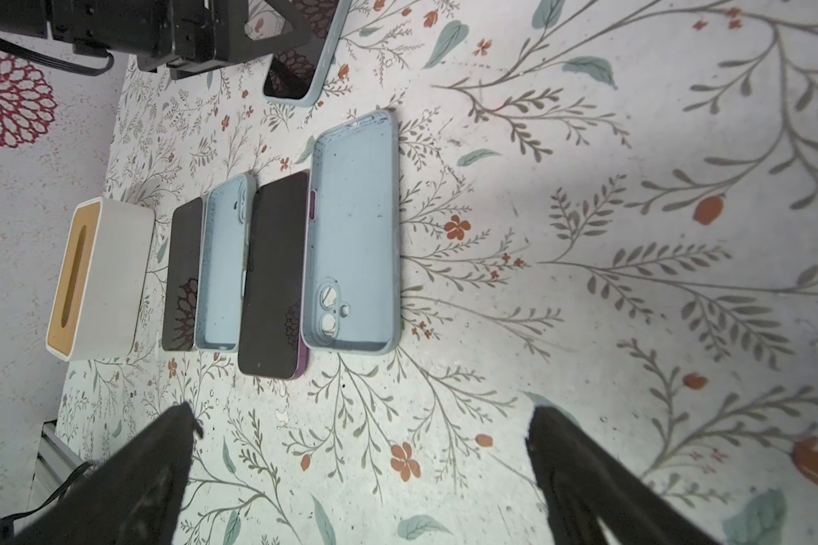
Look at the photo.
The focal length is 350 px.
Query: Was the camera aimed too far left to have the bare phone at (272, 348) centred?
a: yes
b: no
Result: b: no
Query: Seen from the wrist camera, if a straight sideways move brings the gripper against the bare phone, which side of the bare phone, right or left, stays untouched?
a: right
b: left
Result: b: left
